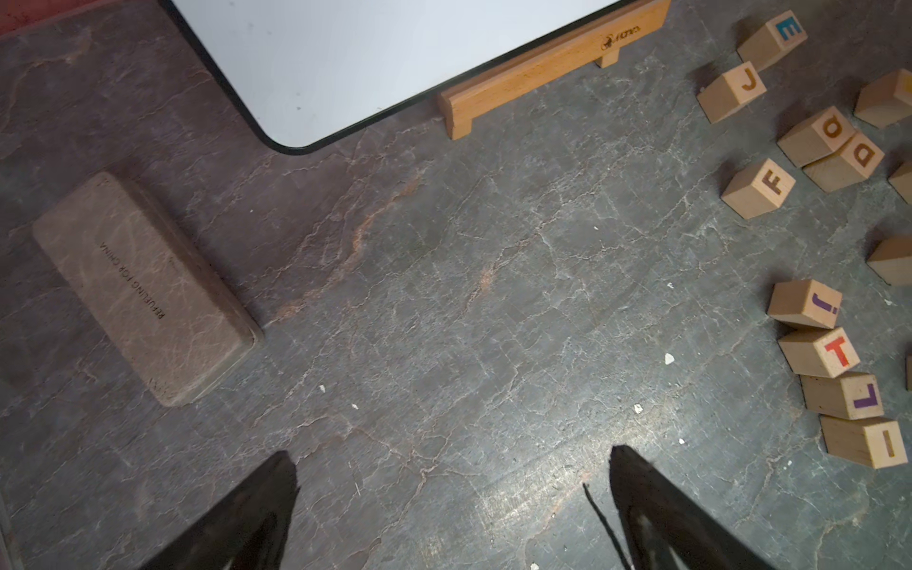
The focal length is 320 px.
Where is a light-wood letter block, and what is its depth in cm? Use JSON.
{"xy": [736, 88], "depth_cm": 27.3}
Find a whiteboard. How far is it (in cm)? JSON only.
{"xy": [318, 64], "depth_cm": 18.8}
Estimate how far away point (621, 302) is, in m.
0.28
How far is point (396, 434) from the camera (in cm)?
25.3
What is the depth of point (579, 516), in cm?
25.4
